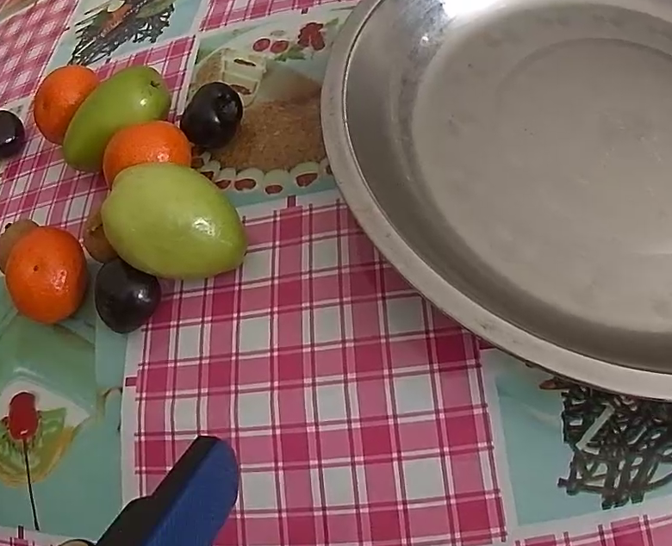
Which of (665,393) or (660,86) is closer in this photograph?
(665,393)

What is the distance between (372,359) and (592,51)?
0.171 metres

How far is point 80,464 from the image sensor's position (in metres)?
0.178

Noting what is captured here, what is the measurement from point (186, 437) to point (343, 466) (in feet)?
0.186

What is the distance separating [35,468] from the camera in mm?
181

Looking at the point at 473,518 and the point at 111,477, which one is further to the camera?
the point at 111,477

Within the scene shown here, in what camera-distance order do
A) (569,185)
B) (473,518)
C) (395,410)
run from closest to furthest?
(473,518) → (395,410) → (569,185)

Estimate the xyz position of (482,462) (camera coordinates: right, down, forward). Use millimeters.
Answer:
(43, 57, 148)

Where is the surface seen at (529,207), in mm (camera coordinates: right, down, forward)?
(69, -24, 181)

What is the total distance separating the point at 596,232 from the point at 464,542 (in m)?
0.115

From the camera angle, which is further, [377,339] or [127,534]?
[377,339]

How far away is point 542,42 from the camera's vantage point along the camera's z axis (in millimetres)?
214

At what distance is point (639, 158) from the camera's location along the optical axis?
0.179 m

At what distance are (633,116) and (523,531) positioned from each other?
16.9 cm

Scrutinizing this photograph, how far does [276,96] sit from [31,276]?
0.132 m

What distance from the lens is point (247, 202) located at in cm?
21.0

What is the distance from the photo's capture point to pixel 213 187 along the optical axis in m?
0.183

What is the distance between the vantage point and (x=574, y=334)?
152 millimetres

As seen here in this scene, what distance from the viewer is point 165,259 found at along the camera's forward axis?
175 millimetres

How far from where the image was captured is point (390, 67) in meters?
0.205

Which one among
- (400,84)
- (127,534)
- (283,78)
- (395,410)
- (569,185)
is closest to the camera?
(127,534)

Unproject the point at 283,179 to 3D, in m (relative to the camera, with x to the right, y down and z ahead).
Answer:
(-0.022, -0.037, 0.211)

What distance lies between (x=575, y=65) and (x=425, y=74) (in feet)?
0.225
